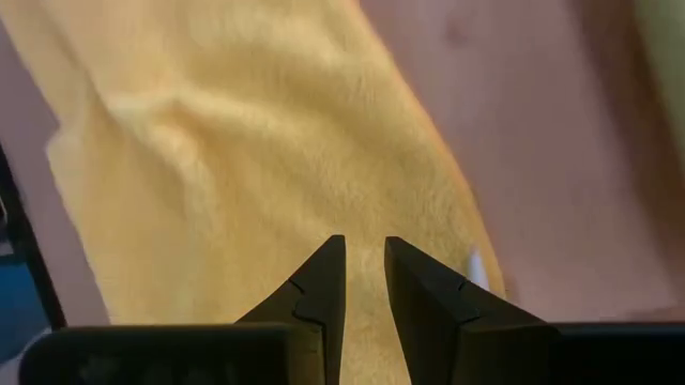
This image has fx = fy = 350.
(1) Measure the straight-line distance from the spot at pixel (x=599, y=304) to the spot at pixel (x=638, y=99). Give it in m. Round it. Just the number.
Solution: 0.07
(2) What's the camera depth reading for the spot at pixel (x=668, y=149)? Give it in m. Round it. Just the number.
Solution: 0.10
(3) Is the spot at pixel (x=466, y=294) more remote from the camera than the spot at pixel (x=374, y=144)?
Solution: No
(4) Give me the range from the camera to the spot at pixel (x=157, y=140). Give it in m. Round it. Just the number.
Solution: 0.16
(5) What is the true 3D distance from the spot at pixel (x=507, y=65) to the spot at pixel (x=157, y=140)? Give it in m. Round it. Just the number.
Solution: 0.15
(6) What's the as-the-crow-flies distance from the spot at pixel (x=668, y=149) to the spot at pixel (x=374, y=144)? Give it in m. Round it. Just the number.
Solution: 0.09
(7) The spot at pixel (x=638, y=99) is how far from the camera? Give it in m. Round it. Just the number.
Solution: 0.10
